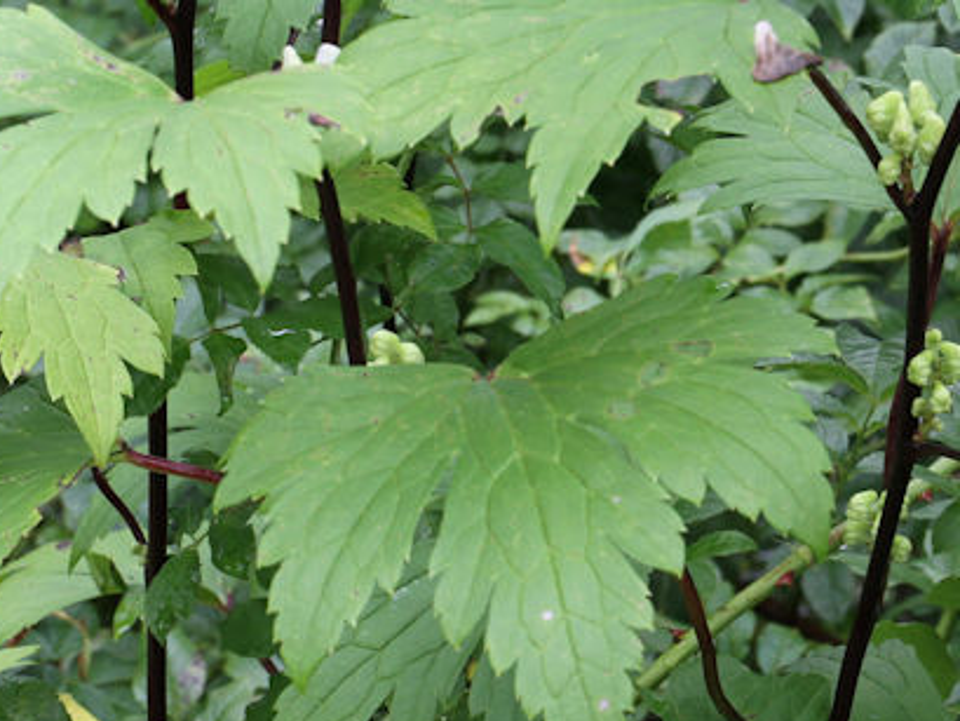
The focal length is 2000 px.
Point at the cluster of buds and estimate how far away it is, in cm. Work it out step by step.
Location: (904, 130)
Endpoints: (893, 184), (914, 81)
Size in pixels = sqrt((914 - 893)**2 + (184 - 81)**2) = 105 px
Real size ~ 2.2 cm
Distance from the camera = focal length * real size / size in pixels = 2000 * 2.2 / 105 = 41.9 cm
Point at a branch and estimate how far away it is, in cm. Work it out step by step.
Location: (733, 611)
Endpoints: (637, 686), (843, 527)
Size in pixels = sqrt((843 - 637)**2 + (686 - 527)**2) = 260 px
Real size ~ 6.9 cm
Distance from the camera = focal length * real size / size in pixels = 2000 * 6.9 / 260 = 53.1 cm
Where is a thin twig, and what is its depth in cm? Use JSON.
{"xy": [707, 654], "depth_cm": 45.4}
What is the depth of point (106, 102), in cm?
40.5
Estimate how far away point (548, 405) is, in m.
0.417
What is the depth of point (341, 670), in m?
0.454
